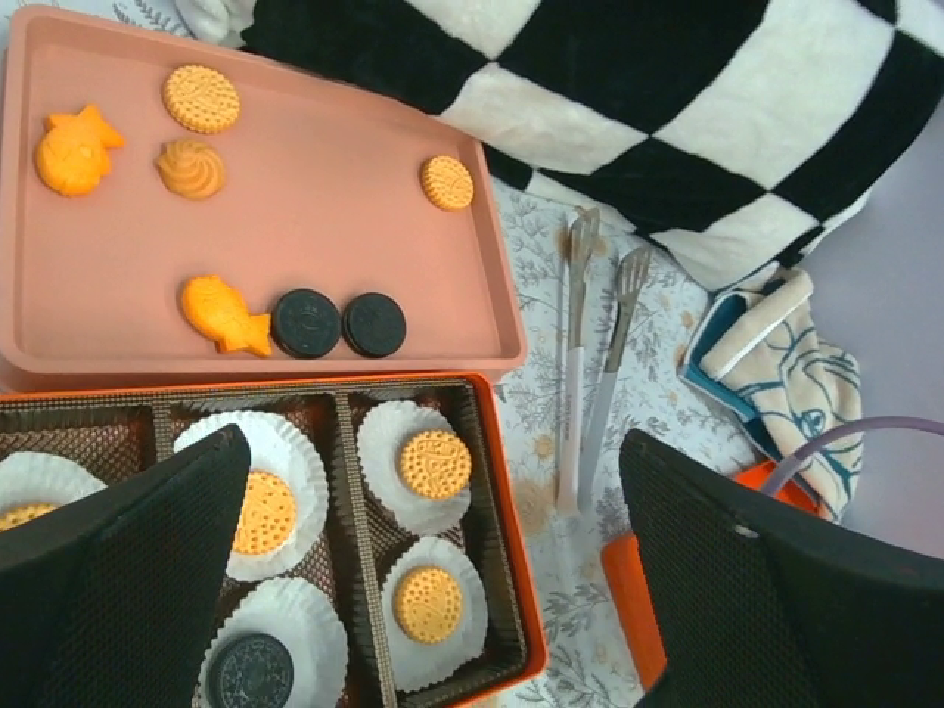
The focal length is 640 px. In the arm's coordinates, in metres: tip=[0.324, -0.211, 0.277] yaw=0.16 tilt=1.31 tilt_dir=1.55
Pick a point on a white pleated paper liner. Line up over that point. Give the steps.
White pleated paper liner: at (283, 453)
Where the gripper would land: (190, 540)
Offset right in the picture ≈ 0.047 m
Offset up in the picture ≈ 0.054 m
Picture right, in the arm's axes = (cos(yaw), sin(yaw)) = (cos(0.16), sin(0.16)) = (0.987, 0.159)
Picture up, in the arm's axes = (-sin(yaw), cos(yaw)) = (-0.159, 0.987)
Move = offset right × picture right + offset up × picture up = 0.047 × (0.987, 0.159) + 0.054 × (-0.159, 0.987) = (0.038, 0.061) m
New position = tip + move = (0.324, -0.211) + (0.038, 0.061) = (0.362, -0.150) m
Length of the move = √(0.038² + 0.061²) = 0.072 m
Lined up before the move (within 0.02 m)? 0.072 ≥ 0.02, so no
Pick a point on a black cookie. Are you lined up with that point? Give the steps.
Black cookie: at (306, 328)
Where the gripper would land: (190, 540)
Offset right in the picture ≈ 0.048 m
Offset up in the picture ≈ 0.133 m
Picture right, in the arm's axes = (cos(yaw), sin(yaw)) = (cos(0.16), sin(0.16)) = (0.987, 0.159)
Picture up, in the arm's axes = (-sin(yaw), cos(yaw)) = (-0.159, 0.987)
Move = offset right × picture right + offset up × picture up = 0.048 × (0.987, 0.159) + 0.133 × (-0.159, 0.987) = (0.026, 0.139) m
New position = tip + move = (0.324, -0.211) + (0.026, 0.139) = (0.350, -0.072) m
Length of the move = √(0.026² + 0.139²) = 0.141 m
Lined up (within 0.02 m)? 0.141 ≥ 0.02, so no
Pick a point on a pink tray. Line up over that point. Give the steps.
Pink tray: at (323, 221)
Where the gripper would land: (190, 540)
Offset right in the picture ≈ 0.057 m
Offset up in the picture ≈ 0.223 m
Picture right, in the arm's axes = (cos(yaw), sin(yaw)) = (cos(0.16), sin(0.16)) = (0.987, 0.159)
Picture up, in the arm's axes = (-sin(yaw), cos(yaw)) = (-0.159, 0.987)
Move = offset right × picture right + offset up × picture up = 0.057 × (0.987, 0.159) + 0.223 × (-0.159, 0.987) = (0.021, 0.229) m
New position = tip + move = (0.324, -0.211) + (0.021, 0.229) = (0.345, 0.018) m
Length of the move = √(0.021² + 0.229²) = 0.230 m
Lined up before the move (within 0.02 m)? 0.230 ≥ 0.02, so no
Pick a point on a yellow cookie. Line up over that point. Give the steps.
Yellow cookie: at (201, 96)
Where the gripper would land: (190, 540)
Offset right in the picture ≈ -0.039 m
Offset up in the picture ≈ 0.278 m
Picture right, in the arm's axes = (cos(yaw), sin(yaw)) = (cos(0.16), sin(0.16)) = (0.987, 0.159)
Picture up, in the arm's axes = (-sin(yaw), cos(yaw)) = (-0.159, 0.987)
Move = offset right × picture right + offset up × picture up = -0.039 × (0.987, 0.159) + 0.278 × (-0.159, 0.987) = (-0.083, 0.268) m
New position = tip + move = (0.324, -0.211) + (-0.083, 0.268) = (0.241, 0.057) m
Length of the move = √((-0.083)² + 0.268²) = 0.281 m
Lined up before the move (within 0.02 m)? 0.281 ≥ 0.02, so no
